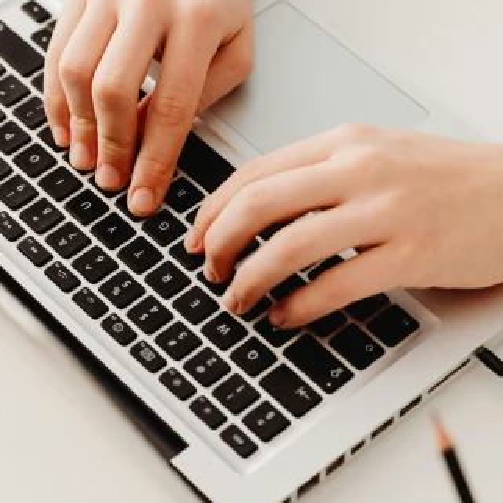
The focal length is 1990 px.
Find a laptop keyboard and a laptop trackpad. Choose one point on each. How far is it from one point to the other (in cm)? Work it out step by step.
Laptop keyboard: at (127, 249), depth ≈ 88.5 cm
Laptop trackpad: at (308, 86), depth ≈ 95.9 cm
Difference across the image ≈ 11.0 cm
Depth difference = 95.9 - 88.5 = 7.4 cm
Straight-line distance = √(difference across the image² + depth difference²) = √(11.0² + 7.4²) = 13.3 cm
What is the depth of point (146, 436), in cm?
84.2
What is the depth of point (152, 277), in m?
0.877
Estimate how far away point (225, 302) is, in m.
0.862
